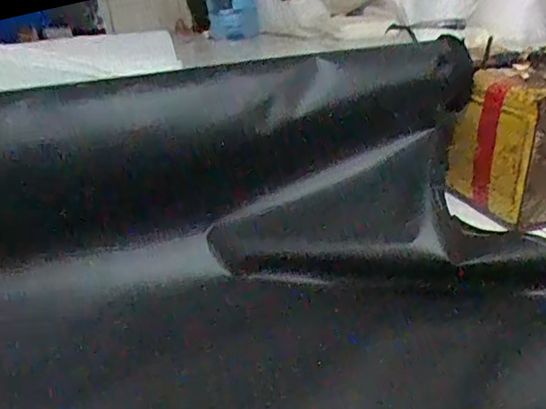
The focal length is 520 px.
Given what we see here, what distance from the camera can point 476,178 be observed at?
0.914m

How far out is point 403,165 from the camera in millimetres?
854

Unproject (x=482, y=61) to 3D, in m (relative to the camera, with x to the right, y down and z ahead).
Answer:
(0.375, -0.255, 0.909)

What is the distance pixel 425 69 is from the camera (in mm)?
872

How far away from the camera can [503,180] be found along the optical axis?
0.834m

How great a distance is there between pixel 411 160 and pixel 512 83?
20.5 centimetres

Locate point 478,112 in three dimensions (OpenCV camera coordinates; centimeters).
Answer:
(36.8, -16.3, 90.5)

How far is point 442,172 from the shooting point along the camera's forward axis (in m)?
0.854

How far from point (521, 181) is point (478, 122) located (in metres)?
0.152

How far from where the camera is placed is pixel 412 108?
0.817m

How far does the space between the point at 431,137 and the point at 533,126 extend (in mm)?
156

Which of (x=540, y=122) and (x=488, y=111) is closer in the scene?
(x=540, y=122)

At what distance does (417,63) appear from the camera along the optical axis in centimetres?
85.8

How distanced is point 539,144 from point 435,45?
261 mm

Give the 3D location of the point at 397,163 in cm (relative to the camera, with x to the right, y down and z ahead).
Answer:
(20.8, -6.7, 85.0)

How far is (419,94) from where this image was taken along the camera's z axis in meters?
0.854

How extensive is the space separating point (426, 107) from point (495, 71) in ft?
0.556

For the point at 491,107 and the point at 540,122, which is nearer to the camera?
the point at 540,122

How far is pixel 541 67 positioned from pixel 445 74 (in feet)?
0.521

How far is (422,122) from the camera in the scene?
83.8 centimetres
